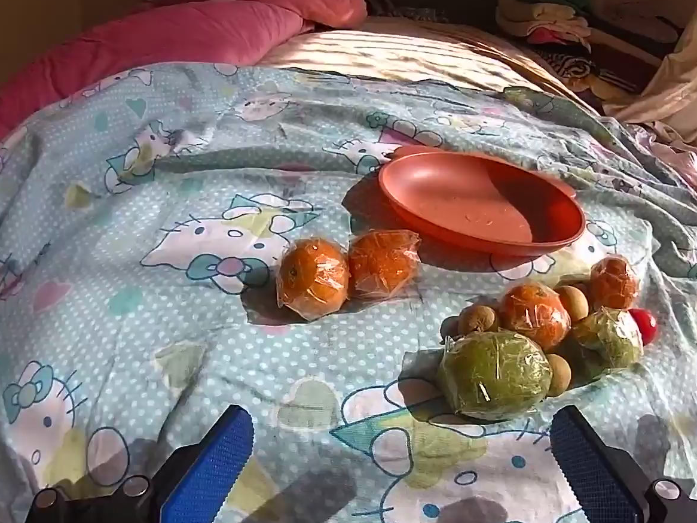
Question: To move the view from the small orange seen at (311, 278) over to the green fruit seen at (491, 376), should the camera pan left or right?
Answer: Right

Question: If the arm adds an item to the right end of the row formed by the green fruit seen at (491, 376) and the small orange seen at (311, 278), which one does it go next to, the small orange seen at (311, 278) or the green fruit seen at (491, 376)?
Answer: The green fruit

Question: Does moving the red cherry tomato seen at (644, 319) to the image centre require increasing its x-coordinate?
Answer: No

